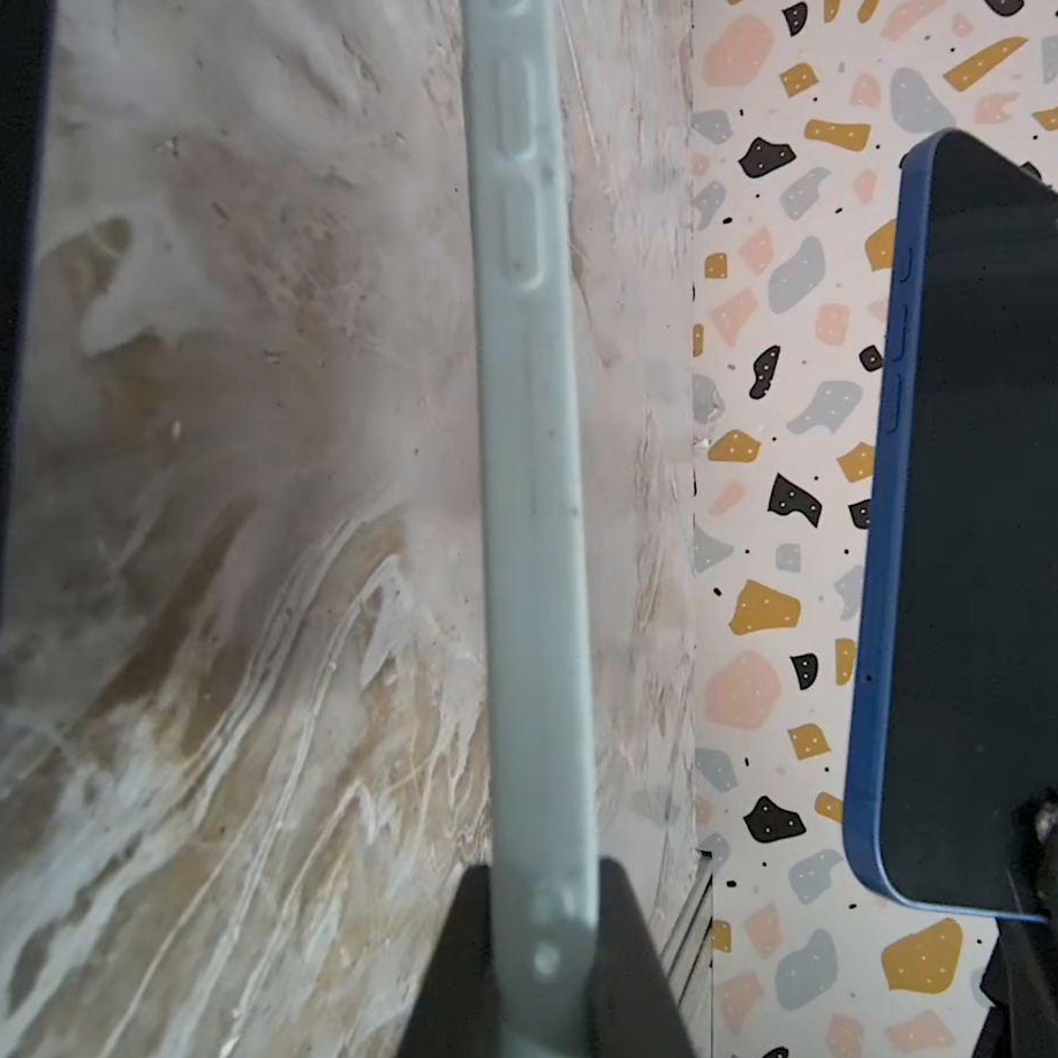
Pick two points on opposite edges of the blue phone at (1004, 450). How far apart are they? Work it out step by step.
Physical size ≈ 14.5 cm
Opposite edges: (972, 913), (1025, 170)
Size in pixels = sqrt((1025 - 972)^2 + (913 - 170)^2) = 745 px
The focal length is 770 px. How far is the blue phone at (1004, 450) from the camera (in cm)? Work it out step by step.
Distance = focal length * physical size / size in pixels = 770 * 14.5 / 745 = 15.0 cm
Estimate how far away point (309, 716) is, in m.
0.161
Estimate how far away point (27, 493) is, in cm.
10.7
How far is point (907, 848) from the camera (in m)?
0.138
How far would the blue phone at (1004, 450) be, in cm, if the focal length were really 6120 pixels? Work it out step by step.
Distance = focal length * physical size / size in pixels = 6120 * 14.5 / 745 = 119.1 cm
